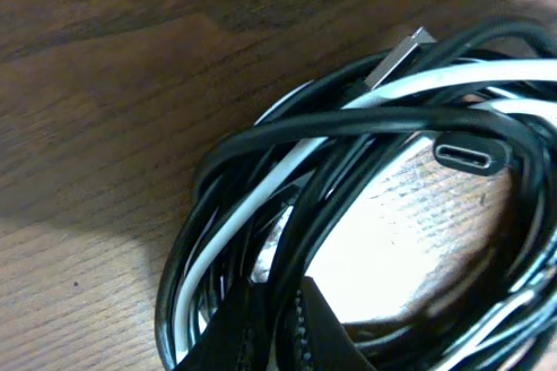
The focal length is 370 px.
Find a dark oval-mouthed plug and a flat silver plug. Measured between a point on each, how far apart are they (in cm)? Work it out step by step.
Dark oval-mouthed plug: pixel (472, 153), depth ≈ 7.6 cm
Flat silver plug: pixel (397, 57), depth ≈ 8.1 cm
Offset in the image plane ≈ 2.6 cm
Depth offset = 8.1 - 7.6 = 0.5 cm
Total distance = √(offset in the image plane² + depth offset²) = √(2.6² + 0.5²) = 2.6 cm
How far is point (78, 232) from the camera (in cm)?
10.0
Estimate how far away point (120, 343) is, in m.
0.116
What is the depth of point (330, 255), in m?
0.117
